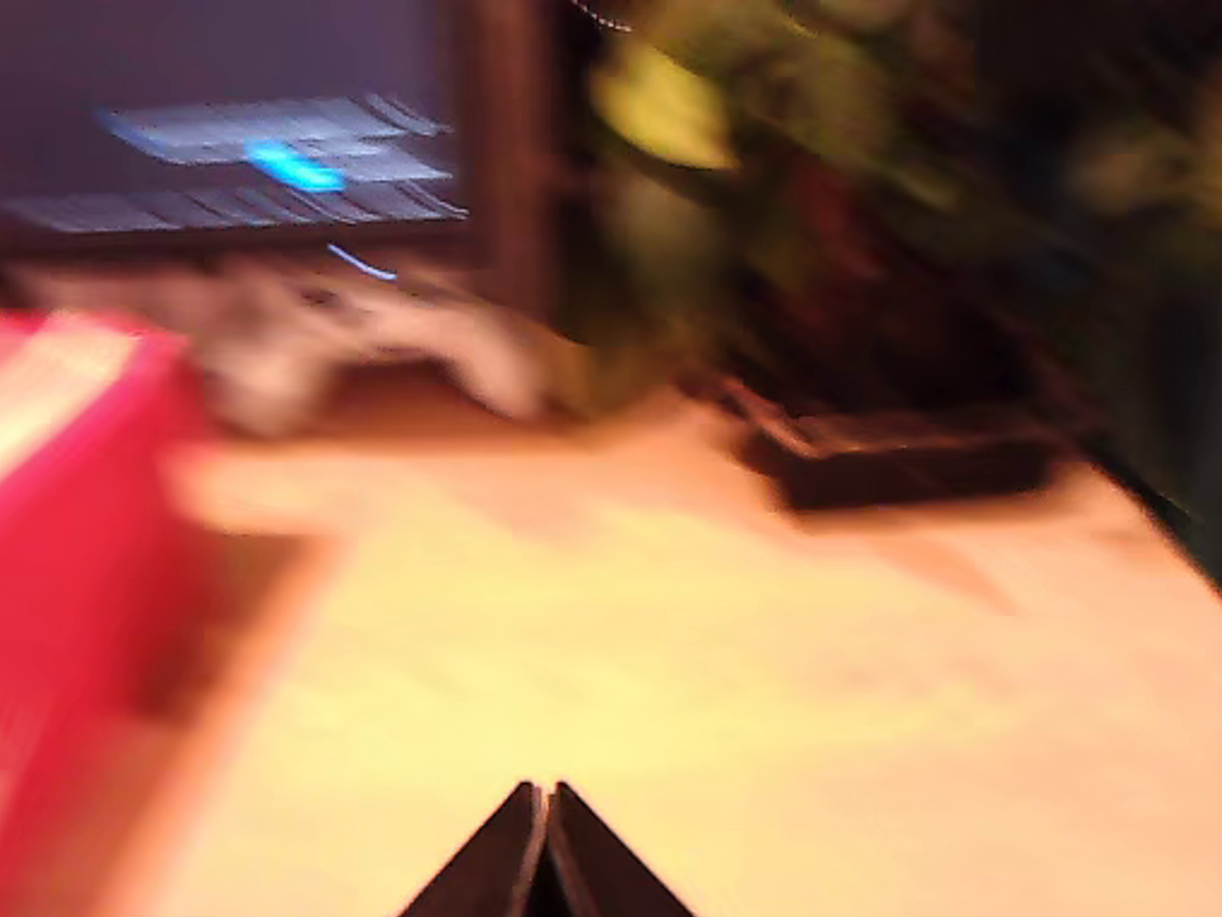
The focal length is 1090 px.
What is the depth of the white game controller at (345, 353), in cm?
56.3
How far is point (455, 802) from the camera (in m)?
0.316
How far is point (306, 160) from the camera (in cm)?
41.9
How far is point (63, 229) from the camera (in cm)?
44.2
